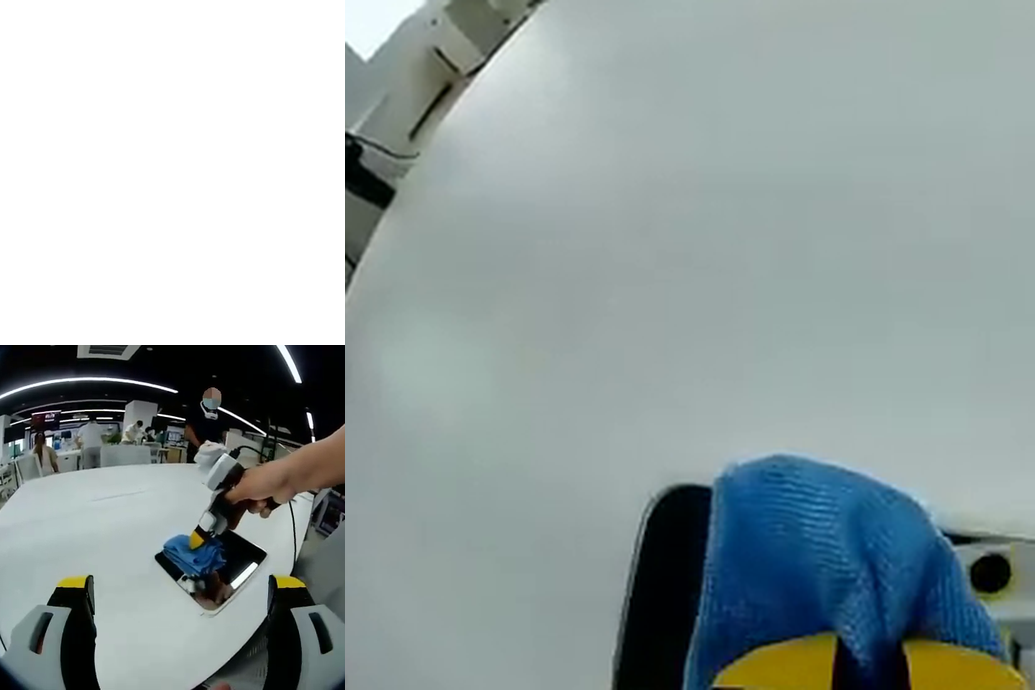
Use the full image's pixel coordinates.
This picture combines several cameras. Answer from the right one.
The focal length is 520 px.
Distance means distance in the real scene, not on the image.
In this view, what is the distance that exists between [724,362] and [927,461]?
84 mm

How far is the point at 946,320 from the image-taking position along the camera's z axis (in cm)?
16.0

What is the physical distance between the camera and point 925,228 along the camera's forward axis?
0.179 meters

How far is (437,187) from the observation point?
524mm

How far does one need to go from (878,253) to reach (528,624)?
0.210 meters

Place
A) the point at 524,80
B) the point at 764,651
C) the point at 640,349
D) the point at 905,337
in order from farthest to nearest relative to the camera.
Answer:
the point at 524,80
the point at 640,349
the point at 905,337
the point at 764,651

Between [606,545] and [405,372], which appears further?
[405,372]

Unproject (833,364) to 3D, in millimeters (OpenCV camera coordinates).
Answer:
(49, 7, 174)

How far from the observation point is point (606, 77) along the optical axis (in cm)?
37.0

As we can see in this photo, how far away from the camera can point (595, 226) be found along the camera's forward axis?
27.7 centimetres

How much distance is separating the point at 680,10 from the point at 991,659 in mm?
466

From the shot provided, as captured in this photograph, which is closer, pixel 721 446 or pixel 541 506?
pixel 721 446

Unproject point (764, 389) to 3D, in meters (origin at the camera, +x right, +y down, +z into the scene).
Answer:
(0.026, 0.016, 0.184)

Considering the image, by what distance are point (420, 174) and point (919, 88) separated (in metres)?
0.671

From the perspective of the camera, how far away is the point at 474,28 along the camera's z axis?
126.08 inches

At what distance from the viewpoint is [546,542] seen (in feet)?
0.679

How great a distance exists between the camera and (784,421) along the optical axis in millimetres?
174
